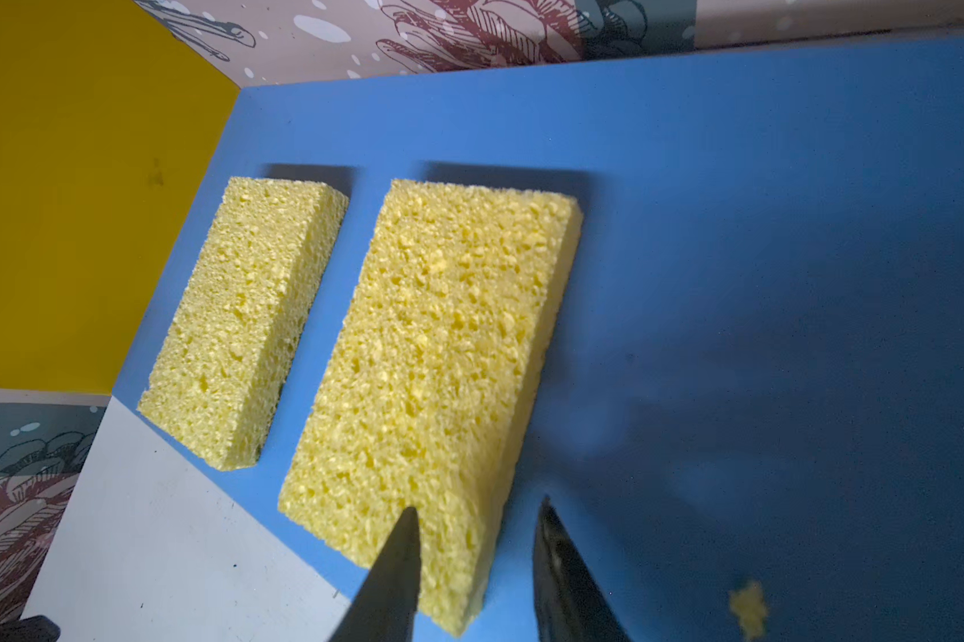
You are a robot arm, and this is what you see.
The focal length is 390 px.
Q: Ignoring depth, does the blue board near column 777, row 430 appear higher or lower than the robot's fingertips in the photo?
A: higher
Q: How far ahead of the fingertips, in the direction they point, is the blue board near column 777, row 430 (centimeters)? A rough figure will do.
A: 1 centimeter
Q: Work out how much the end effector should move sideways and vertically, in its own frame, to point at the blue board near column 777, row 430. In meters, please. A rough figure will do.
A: right by 0.07 meters, then up by 0.02 meters
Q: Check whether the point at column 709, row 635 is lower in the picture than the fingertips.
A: yes
